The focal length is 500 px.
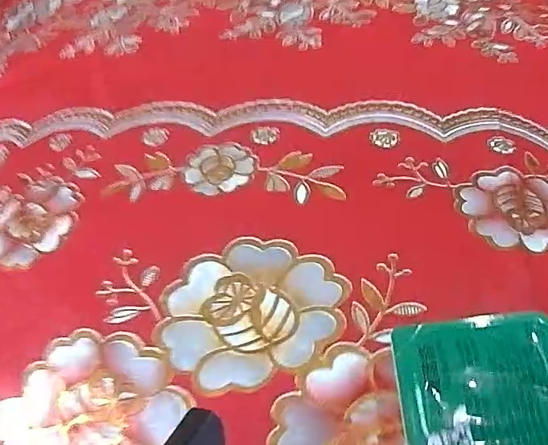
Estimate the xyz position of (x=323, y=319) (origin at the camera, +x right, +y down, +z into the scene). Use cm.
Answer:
(1.6, 3.1, 15.5)

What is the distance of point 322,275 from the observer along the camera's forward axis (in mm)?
165

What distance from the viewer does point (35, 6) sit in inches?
13.37

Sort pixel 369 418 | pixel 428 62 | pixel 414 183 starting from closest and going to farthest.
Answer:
pixel 369 418 < pixel 414 183 < pixel 428 62

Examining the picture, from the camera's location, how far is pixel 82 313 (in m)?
0.168

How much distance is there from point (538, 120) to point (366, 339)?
13.5cm

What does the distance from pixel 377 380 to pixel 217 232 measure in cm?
7.8

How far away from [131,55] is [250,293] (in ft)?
0.557

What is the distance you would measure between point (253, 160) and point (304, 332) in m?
0.078

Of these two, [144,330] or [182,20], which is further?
[182,20]

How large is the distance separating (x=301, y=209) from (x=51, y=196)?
0.112 metres

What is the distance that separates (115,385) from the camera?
0.150 m

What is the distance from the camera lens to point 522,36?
9.51 inches

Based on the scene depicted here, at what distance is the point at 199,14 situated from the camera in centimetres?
28.0

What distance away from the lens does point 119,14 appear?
296 mm

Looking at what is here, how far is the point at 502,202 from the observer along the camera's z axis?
173 millimetres

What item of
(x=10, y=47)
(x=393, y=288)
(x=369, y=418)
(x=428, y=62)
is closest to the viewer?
(x=369, y=418)

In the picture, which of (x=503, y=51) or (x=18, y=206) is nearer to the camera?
(x=18, y=206)

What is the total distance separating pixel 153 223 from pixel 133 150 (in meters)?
0.044

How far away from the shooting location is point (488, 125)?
0.655ft

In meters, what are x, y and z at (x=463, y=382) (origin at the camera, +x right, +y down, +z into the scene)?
(0.049, 0.043, 0.120)

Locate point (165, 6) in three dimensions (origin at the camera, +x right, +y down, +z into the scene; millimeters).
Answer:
(-75, -137, 292)

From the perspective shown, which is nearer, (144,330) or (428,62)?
(144,330)
